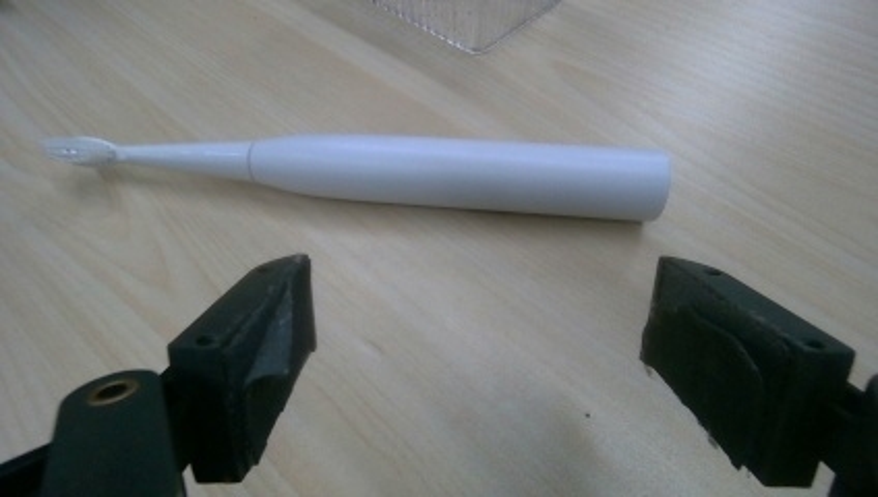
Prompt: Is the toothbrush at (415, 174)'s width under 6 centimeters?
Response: Yes

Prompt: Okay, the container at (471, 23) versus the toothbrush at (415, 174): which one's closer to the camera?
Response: The toothbrush.

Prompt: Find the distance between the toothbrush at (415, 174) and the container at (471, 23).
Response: 99 millimeters

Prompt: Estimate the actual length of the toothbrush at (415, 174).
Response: Approximately 241 millimeters.

